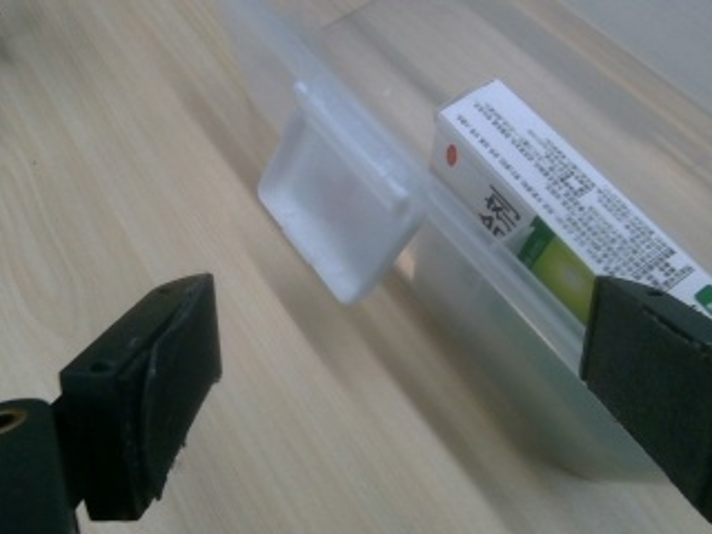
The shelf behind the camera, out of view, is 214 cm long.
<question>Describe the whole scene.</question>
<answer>A translucent container with a handle-like flap on its rim sits on a light wood-grain surface. Inside it is a small white box with printed text and green markings. Black gripper fingers are visible at the left and right edges of the view.</answer>
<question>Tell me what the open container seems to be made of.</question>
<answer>It seems to be made of translucent plastic.</answer>
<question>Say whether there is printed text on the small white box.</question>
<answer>Yes, the small white box has printed text on it.</answer>
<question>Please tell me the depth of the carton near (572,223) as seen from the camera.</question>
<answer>14.9 centimetres</answer>
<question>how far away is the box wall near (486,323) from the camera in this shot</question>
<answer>22.6 centimetres</answer>
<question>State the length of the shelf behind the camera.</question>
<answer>214 cm</answer>
